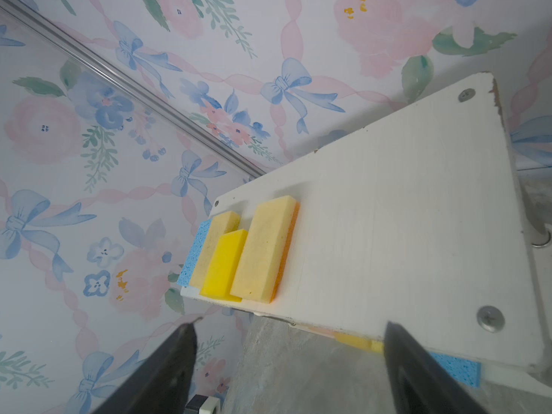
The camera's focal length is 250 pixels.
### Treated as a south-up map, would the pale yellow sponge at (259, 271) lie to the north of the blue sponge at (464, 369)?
no

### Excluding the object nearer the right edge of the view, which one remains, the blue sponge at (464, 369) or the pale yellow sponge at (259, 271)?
the pale yellow sponge

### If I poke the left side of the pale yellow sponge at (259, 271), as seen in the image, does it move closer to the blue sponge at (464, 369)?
yes

